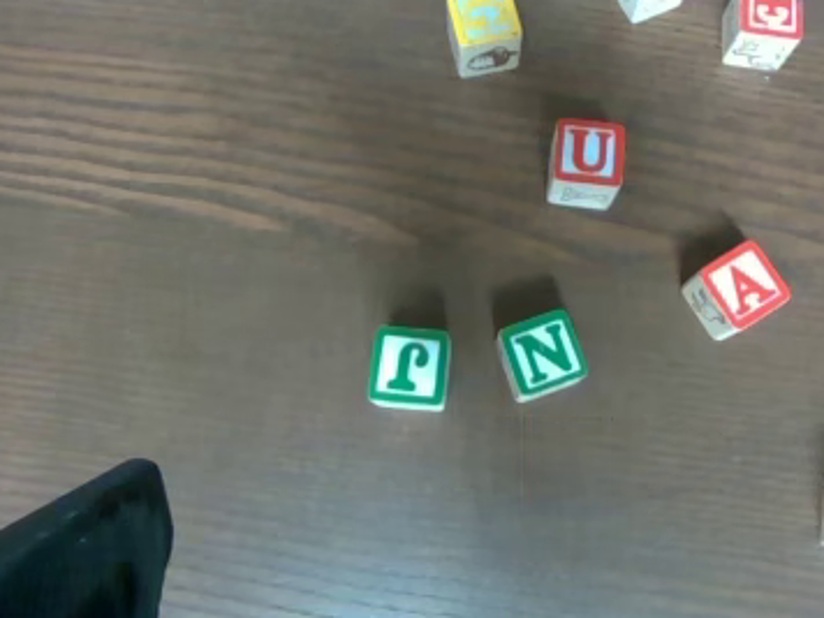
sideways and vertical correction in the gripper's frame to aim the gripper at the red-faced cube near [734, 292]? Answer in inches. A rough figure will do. 4 inches to the right, 3 inches down
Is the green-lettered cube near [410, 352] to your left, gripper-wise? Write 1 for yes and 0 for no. 1
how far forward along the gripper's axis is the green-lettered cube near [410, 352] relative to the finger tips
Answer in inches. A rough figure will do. about 7 inches
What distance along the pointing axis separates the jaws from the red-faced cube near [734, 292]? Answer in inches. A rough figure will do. about 8 inches
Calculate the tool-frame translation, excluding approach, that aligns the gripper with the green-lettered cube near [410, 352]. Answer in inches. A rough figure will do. 1 inch to the left / 4 inches down
